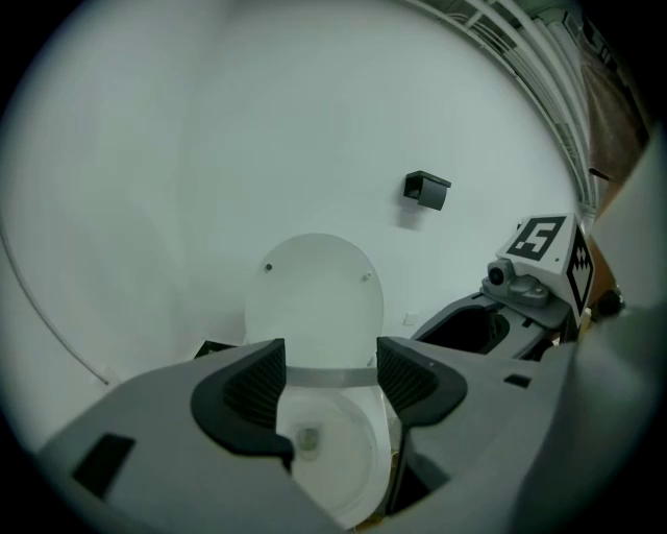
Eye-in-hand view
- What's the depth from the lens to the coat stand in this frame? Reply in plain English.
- This photo doesn't show any coat stand.
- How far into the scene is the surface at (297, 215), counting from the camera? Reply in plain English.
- The surface at (297, 215) appears at a camera distance of 0.617 m.
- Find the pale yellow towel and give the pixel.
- I can't spot any pale yellow towel.
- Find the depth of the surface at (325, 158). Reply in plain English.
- The photo places the surface at (325, 158) at a depth of 0.552 m.
